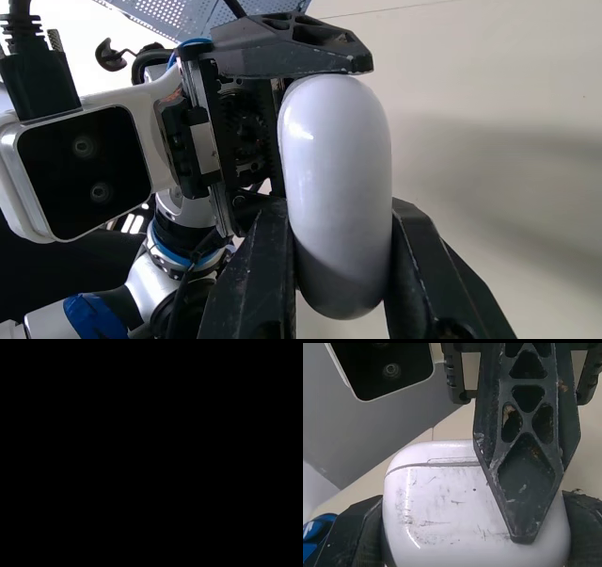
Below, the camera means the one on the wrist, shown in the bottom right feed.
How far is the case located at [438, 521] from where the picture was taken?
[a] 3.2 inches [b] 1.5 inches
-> a
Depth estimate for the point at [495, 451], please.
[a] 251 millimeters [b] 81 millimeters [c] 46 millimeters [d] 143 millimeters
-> b
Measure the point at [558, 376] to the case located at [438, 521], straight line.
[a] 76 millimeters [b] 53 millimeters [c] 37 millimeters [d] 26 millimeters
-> b
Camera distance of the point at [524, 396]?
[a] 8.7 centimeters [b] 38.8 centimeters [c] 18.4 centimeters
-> a
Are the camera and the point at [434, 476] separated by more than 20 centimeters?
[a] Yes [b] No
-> b
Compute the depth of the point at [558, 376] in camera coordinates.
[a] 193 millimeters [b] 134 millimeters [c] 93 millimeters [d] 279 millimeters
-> c
